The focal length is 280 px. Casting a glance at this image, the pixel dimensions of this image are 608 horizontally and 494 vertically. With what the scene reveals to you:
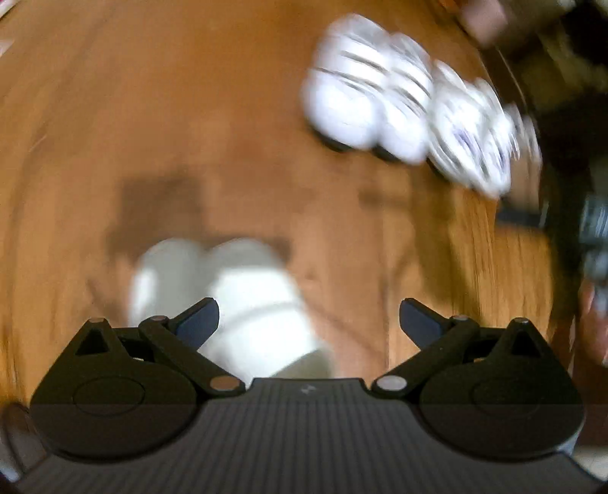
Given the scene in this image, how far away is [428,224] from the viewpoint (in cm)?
42.0

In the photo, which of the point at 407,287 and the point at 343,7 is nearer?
the point at 407,287

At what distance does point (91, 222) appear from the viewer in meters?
0.23

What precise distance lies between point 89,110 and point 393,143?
0.42m

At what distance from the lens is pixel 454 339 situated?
7.6 cm

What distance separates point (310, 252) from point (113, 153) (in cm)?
26.4

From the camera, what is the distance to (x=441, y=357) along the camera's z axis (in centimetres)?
6.7

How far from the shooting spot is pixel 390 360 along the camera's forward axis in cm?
33.7

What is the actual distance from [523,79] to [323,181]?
98.7 centimetres

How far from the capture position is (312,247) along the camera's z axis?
0.33 m

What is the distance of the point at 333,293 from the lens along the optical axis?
12.90 inches

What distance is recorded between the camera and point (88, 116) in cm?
24.5

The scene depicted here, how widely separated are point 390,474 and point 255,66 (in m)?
0.45

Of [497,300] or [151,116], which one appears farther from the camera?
[497,300]

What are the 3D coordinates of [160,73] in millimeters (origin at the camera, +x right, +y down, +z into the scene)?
(-206, -228, 295)

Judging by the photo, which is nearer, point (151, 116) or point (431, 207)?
point (151, 116)

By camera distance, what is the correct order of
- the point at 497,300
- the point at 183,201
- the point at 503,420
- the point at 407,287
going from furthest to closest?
the point at 497,300 > the point at 407,287 > the point at 183,201 > the point at 503,420

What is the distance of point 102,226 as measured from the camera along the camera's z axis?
0.24 metres

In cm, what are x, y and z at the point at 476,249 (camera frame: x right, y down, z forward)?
(31.1, 1.9, 46.2)

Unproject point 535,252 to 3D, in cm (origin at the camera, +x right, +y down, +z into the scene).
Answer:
(61.9, 3.7, 58.9)

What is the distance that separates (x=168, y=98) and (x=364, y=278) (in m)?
0.34

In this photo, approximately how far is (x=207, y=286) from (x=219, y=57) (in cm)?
32.7

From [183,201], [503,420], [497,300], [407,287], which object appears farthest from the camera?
[497,300]
